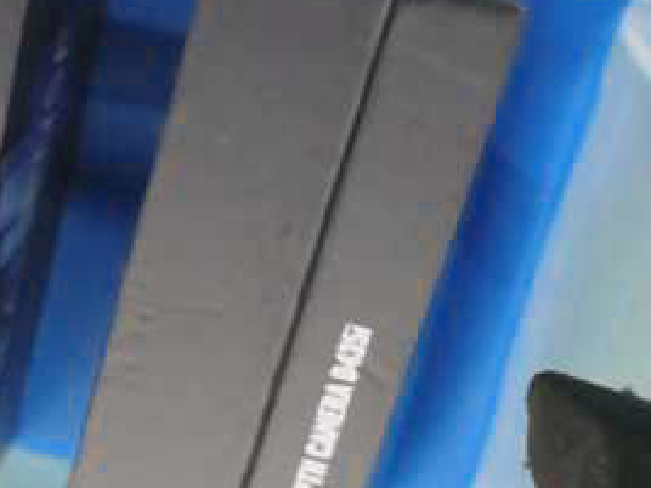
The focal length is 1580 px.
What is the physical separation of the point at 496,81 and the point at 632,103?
0.207 feet

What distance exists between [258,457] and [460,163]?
0.208ft

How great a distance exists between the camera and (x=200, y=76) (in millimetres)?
258

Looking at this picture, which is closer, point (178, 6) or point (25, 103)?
point (25, 103)

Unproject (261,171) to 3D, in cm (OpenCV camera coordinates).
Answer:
(-1.1, -1.2, 26.2)

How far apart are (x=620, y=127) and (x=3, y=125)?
123 millimetres

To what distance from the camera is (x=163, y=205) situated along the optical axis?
0.869 feet

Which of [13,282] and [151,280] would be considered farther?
[13,282]

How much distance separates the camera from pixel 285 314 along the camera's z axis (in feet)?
0.882

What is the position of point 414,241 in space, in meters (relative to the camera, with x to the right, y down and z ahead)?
(0.015, 0.000, 0.264)

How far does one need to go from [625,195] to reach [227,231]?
8.2 centimetres

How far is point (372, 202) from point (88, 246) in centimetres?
12.7

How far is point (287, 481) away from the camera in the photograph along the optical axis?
27.8cm

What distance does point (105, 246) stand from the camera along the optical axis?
37.1cm

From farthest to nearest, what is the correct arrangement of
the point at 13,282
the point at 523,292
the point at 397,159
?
the point at 523,292
the point at 13,282
the point at 397,159

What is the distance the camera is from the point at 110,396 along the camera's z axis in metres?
0.276

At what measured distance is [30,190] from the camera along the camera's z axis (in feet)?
1.026

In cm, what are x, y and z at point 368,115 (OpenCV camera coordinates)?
(0.7, -2.1, 25.7)

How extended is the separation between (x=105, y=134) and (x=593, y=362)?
13.0cm

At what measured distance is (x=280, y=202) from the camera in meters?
0.263

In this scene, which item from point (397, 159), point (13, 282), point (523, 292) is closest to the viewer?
point (397, 159)

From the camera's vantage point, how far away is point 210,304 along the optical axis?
0.883ft

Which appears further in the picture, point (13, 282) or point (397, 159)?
point (13, 282)
